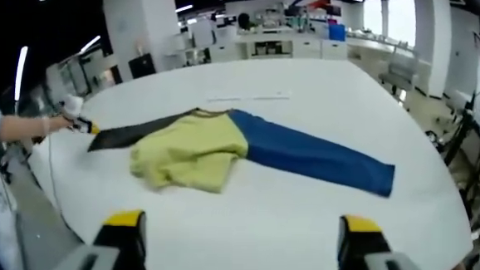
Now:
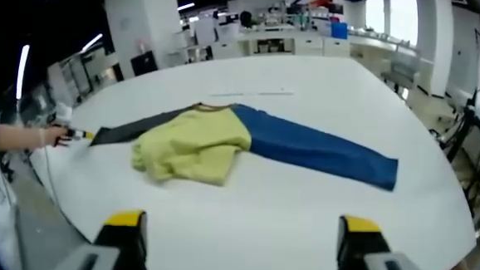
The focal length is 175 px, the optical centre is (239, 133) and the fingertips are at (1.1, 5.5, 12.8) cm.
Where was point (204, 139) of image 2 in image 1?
[201, 146]
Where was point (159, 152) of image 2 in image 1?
[157, 158]
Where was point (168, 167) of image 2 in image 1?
[166, 174]
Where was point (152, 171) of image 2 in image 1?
[150, 178]
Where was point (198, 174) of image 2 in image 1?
[196, 181]
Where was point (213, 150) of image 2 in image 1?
[210, 157]
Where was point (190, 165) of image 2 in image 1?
[187, 172]
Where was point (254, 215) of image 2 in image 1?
[251, 222]
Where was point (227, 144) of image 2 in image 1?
[224, 151]
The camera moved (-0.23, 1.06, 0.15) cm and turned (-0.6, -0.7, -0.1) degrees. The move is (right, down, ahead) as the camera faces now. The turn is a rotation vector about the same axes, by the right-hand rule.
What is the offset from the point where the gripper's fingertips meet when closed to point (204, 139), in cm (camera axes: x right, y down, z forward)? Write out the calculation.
Same point in image 1: (201, 146)
Lens distortion: small
Without the rotation = (201, 146) rotated by (0.6, 0.7, 0.1) degrees = (203, 144)
Shift in y = 144 - 139 = 5 px, too small to triangulate
Estimated depth: about 35.4 cm
Right of the camera = (x - centre x) * depth / focal length = (204 - 239) * 35.4 / 175 = -7.1 cm
Down from the camera = (y - centre y) * depth / focal length = (139 - 133) * 35.4 / 175 = 1.2 cm
From the fingertips = (right, down, depth) - fingertips = (-7.1, 1.2, 35.4) - (1.1, 5.5, 12.8) = (-8.2, -4.3, 22.6) cm
If I closed now, would that point be between the fingertips? no
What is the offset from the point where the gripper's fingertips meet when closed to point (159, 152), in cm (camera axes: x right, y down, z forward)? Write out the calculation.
Same point in image 1: (157, 158)
Lens distortion: small
Without the rotation = (157, 158) rotated by (0.6, 0.7, 0.1) degrees = (160, 156)
Shift in y = 156 - 152 = 4 px, too small to triangulate
Estimated depth: about 31.5 cm
Right of the camera: about -15.5 cm
Down from the camera: about 3.6 cm
From the fingertips = (right, down, depth) - fingertips = (-15.5, 3.6, 31.5) - (1.1, 5.5, 12.8) = (-16.6, -1.9, 18.7) cm
If I closed now, would that point be between the fingertips? no
